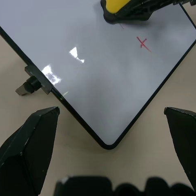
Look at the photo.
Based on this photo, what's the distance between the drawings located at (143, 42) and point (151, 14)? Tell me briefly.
roughly 3.3 centimeters
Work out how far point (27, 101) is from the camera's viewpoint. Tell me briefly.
19.2 centimeters or so.
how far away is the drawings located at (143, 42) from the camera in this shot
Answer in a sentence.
It's about 19.0 centimeters away.
